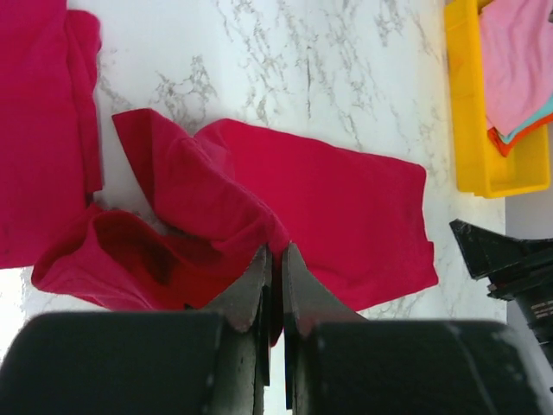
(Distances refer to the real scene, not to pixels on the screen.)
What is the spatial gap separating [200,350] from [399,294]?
0.56m

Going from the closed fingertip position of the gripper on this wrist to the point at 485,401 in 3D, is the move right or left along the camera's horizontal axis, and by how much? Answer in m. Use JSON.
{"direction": "right", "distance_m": 0.019}

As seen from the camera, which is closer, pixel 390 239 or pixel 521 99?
pixel 390 239

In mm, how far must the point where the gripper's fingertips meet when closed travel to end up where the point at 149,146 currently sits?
236

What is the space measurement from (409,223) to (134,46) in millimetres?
455

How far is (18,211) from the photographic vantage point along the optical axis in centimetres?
27.2

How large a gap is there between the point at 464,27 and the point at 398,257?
1.356 feet

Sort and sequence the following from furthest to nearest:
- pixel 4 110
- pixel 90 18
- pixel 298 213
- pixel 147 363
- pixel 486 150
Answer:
pixel 486 150 → pixel 298 213 → pixel 90 18 → pixel 4 110 → pixel 147 363

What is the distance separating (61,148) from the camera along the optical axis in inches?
11.43

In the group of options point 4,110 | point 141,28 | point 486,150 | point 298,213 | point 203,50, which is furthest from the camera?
point 486,150

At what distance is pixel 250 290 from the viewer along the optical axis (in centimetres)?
9.1

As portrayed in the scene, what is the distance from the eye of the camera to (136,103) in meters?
0.34

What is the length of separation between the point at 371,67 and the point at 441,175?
0.774ft

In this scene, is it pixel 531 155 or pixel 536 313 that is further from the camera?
pixel 531 155

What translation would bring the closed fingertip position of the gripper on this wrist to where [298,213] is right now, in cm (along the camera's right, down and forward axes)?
(2.3, -1.3, 28.4)

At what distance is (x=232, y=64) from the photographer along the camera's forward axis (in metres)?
0.40

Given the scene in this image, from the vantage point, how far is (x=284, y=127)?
17.19 inches

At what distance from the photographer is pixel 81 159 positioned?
0.30 meters

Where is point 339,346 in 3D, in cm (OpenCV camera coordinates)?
(0.5, 1.3, 3.2)

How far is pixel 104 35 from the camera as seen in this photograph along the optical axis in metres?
0.33

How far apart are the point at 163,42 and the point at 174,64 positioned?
0.078 ft

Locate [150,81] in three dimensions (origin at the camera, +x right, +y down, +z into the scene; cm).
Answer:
(-13.7, -13.3, 35.3)

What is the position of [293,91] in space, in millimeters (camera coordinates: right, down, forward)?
(16, -154, 444)

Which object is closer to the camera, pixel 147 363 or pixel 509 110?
pixel 147 363

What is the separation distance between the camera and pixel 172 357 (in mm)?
31

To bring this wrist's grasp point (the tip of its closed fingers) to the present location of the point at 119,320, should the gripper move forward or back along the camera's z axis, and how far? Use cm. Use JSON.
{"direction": "back", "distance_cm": 11.6}

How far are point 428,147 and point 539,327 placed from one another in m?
0.33
